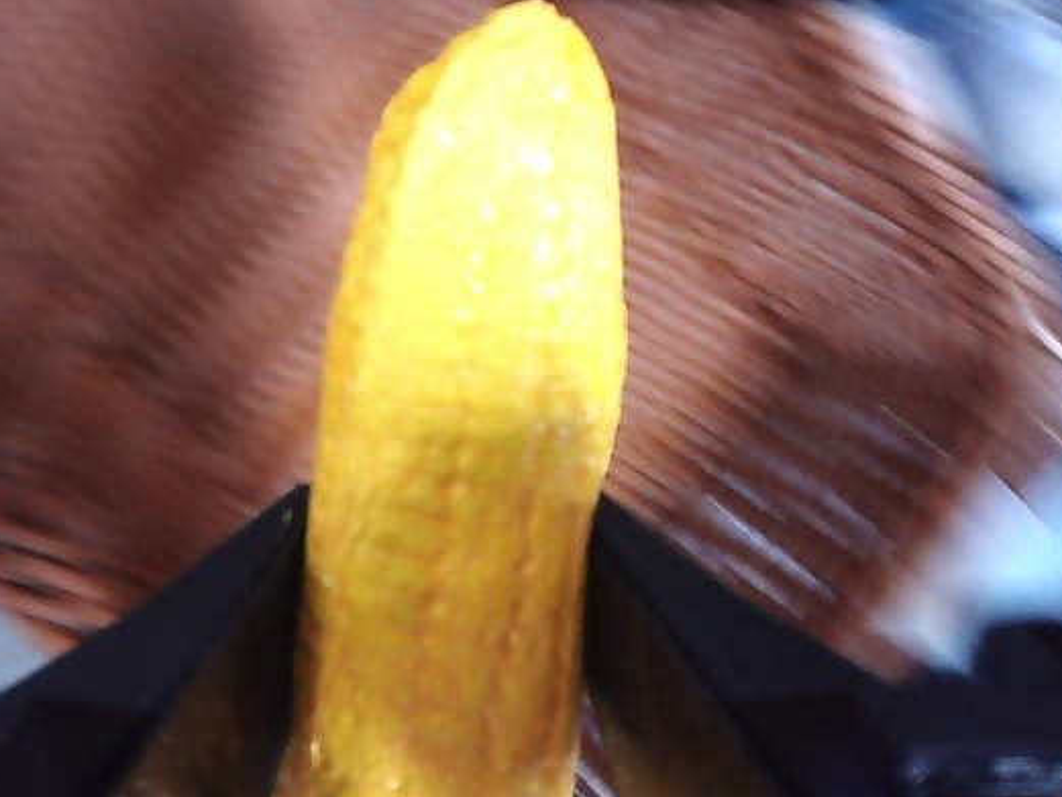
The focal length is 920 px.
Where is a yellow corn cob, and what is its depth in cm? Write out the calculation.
Position in the image: (475, 355)
Endpoints: (323, 397), (612, 432)
Apparent size = sqrt((612 - 323)^2 + (432 - 397)^2) = 291 px
Actual size: about 3.8 cm
Depth = focal length * actual size / apparent size = 920 * 3.8 / 291 = 12.0 cm
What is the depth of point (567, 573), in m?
0.120
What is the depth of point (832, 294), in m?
0.269
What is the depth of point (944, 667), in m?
0.082
